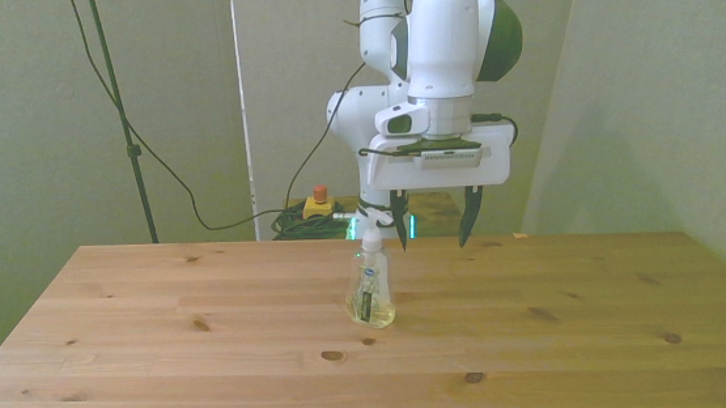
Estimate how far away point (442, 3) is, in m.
0.605
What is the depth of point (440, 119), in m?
0.659
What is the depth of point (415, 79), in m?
0.663
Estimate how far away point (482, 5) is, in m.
0.720
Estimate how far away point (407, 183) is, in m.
0.723
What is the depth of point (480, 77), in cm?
73.5
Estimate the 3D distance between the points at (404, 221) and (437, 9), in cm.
27.6
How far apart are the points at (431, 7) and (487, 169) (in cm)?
22.2
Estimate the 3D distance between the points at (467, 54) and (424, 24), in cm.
6.4
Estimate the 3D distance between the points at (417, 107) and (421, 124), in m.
0.022
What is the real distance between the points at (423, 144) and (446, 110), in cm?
5.8
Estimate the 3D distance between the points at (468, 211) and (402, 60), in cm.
22.8
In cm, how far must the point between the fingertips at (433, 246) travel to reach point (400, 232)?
6.1
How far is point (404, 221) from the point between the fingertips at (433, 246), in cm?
6.6
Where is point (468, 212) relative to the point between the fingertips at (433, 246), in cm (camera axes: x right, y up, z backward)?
4.2, 4.7, 3.7
